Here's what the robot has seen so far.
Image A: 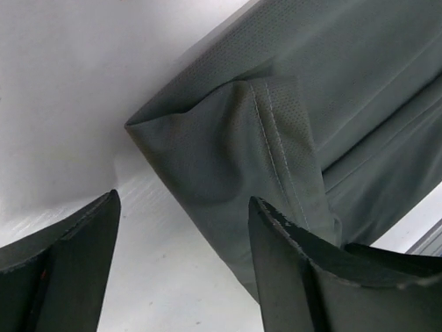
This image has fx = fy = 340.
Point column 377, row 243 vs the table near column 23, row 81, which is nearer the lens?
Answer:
That would be the table near column 23, row 81.
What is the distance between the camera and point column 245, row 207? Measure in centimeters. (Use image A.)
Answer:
About 19 cm.
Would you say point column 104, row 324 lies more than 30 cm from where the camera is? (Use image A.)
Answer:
no
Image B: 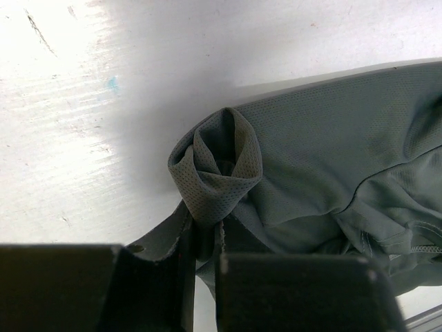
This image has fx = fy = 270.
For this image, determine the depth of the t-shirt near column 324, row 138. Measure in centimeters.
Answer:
17 cm, roughly.
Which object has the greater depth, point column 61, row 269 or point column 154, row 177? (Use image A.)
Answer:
Probably point column 154, row 177.
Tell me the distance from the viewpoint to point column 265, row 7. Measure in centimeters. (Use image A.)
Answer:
I'd say 15 cm.
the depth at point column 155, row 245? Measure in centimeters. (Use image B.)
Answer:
Looks like 8 cm.
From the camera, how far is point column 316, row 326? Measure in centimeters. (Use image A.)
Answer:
Depth: 7 cm.
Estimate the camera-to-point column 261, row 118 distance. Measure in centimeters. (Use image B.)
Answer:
Roughly 15 cm from the viewpoint.
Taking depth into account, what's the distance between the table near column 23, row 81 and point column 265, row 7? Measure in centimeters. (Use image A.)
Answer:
~10 cm
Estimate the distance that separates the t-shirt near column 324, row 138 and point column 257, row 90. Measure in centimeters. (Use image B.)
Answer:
~5 cm
